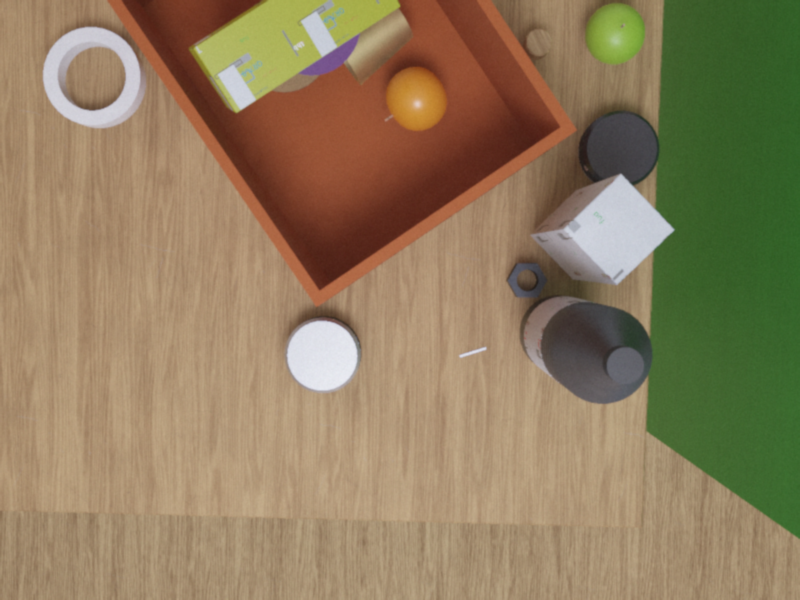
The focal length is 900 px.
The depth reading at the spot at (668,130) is 63.8in.
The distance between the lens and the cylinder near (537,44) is 39.3in.
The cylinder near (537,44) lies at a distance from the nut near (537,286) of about 10.6in.
